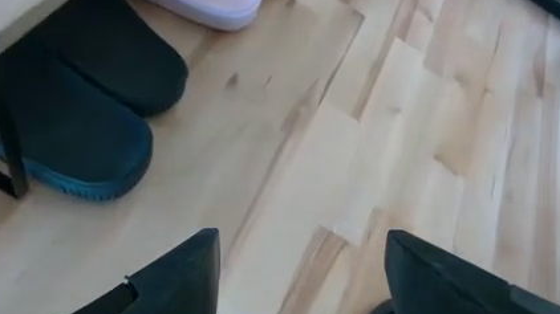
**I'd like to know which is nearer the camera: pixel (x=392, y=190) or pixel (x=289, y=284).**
pixel (x=289, y=284)

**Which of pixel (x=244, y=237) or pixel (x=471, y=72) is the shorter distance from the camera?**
pixel (x=244, y=237)

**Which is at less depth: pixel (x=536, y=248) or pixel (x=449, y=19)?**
pixel (x=536, y=248)

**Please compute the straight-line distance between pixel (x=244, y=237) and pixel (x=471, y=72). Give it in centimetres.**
38.7

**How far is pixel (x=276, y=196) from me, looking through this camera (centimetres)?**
36.0

